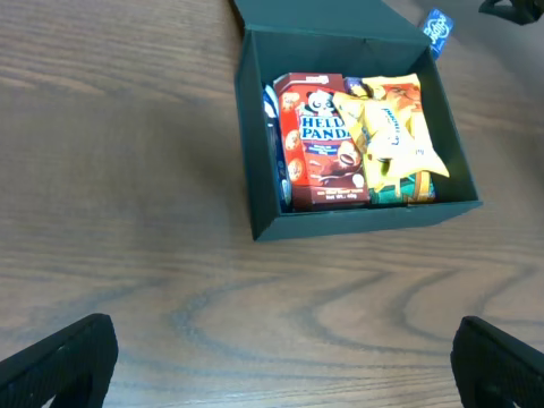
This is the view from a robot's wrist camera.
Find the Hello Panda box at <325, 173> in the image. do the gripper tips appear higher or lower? lower
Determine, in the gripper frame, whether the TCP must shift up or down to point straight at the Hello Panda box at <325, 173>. down
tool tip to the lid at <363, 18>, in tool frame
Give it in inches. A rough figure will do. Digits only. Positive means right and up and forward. +3, +3, +15
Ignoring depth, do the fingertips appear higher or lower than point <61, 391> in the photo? higher
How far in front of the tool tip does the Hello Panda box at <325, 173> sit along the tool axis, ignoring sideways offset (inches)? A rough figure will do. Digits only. 10
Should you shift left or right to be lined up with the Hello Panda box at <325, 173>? right
